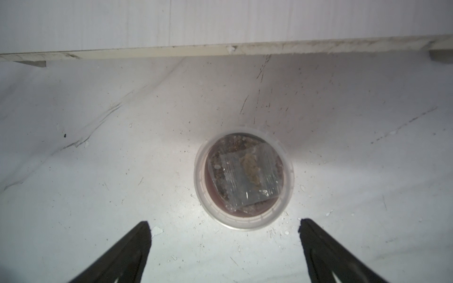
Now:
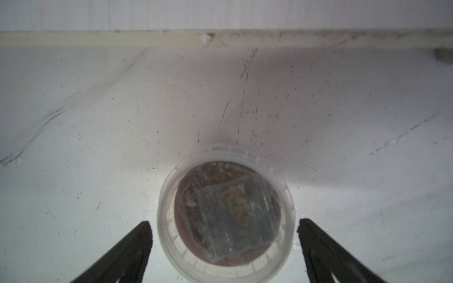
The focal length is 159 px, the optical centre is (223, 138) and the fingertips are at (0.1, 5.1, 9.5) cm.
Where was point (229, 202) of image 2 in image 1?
[245, 165]
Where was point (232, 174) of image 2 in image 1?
[247, 144]
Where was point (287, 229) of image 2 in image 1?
[288, 186]
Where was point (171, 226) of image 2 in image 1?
[203, 182]
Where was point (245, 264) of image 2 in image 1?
[255, 215]
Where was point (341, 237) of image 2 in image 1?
[345, 218]
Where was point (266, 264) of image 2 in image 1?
[271, 213]
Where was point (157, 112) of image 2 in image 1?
[190, 107]
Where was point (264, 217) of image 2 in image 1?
[270, 177]
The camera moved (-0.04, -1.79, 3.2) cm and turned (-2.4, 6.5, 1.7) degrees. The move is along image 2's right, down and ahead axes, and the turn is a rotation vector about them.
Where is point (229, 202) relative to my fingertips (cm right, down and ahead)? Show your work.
Match in image 1: (245, 165)
Lens distortion: small
Corrected for the turn = (245, 165) rotated by (2.4, -6.5, -1.7) degrees = (227, 158)
Disparity in y = 158 - 202 = -44 px
Pixels from centre = 158 - 138 = 20 px
Depth = (focal length · move down - pixels from centre · move ahead) / disparity = (159 · (-1.79) - 20 · 3.2) / (-44) = (-284.61 - 64) / (-44) = -348.61 / (-44) = 7.9 cm
Right of the camera ≈ 0.3 cm
Down from the camera ≈ 3.0 cm
Offset = (right, down, depth) - fingertips = (0.3, 3.0, 7.9) - (0.1, 5.1, 9.5) = (0.2, -2.1, -1.6) cm
If I closed now, would that point be between the fingertips? no
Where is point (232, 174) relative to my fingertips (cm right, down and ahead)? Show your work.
Match in image 1: (247, 144)
Lens distortion: small
Corrected for the turn = (247, 144) rotated by (2.4, -6.5, -1.7) degrees = (229, 137)
Disparity in y = 137 - 174 = -37 px
Pixels from centre = 137 - 138 = -1 px
Depth = (focal length · move down - pixels from centre · move ahead) / disparity = (159 · (-1.79) - (-1) · 3.2) / (-37) = (-284.61 - (-3.2)) / (-37) = -281.41 / (-37) = 7.6 cm
Right of the camera = (x - centre x) · depth / focal length = (232 - 223) · 7.6 / 159 = 0.4 cm
Down from the camera = (y - centre y) · depth / focal length = (174 - 138) · 7.6 / 159 = 1.7 cm
Offset = (right, down, depth) - fingertips = (0.4, 1.7, 7.6) - (0.1, 5.1, 9.5) = (0.3, -3.4, -1.9) cm
If I closed now, would that point be between the fingertips? no
